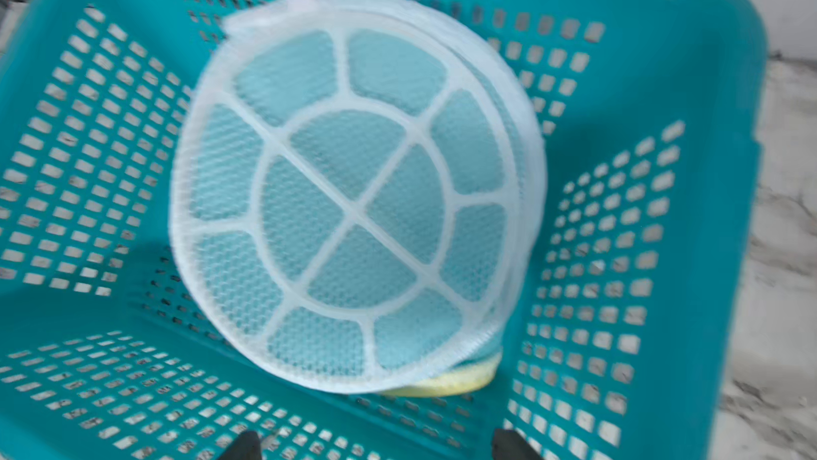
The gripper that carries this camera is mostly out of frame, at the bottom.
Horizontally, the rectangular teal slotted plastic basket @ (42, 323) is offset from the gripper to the left.
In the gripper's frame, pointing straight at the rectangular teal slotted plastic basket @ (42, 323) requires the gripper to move down.
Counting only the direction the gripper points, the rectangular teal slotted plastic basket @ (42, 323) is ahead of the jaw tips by 10.2 centimetres.
